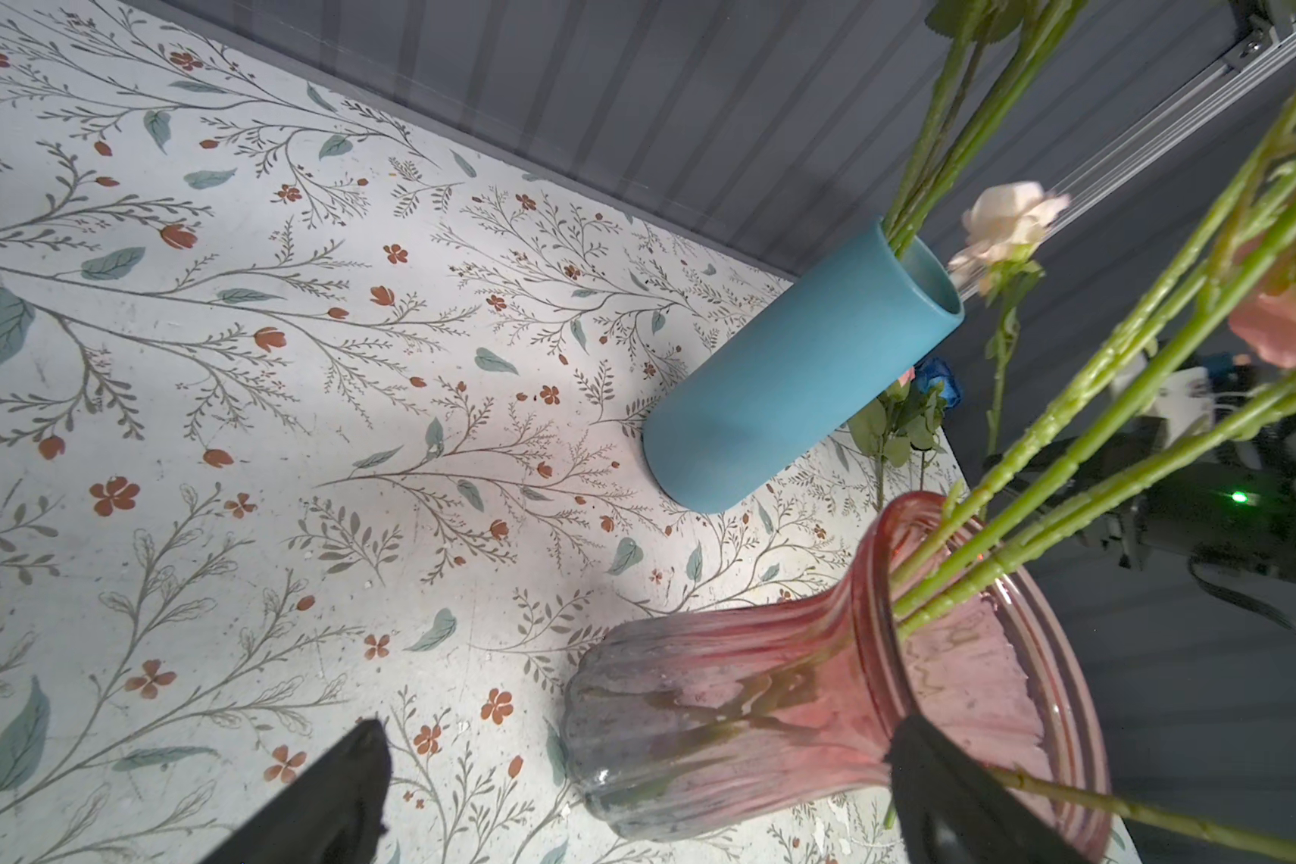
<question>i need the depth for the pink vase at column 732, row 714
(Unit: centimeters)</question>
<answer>19.6cm or so.</answer>
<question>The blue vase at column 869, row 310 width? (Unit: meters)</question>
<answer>roughly 0.082m</answer>
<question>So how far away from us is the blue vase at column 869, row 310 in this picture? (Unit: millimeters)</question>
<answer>Looks like 263mm.</answer>
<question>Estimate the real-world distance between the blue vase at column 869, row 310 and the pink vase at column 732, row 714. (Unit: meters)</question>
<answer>They're about 0.195m apart.</answer>
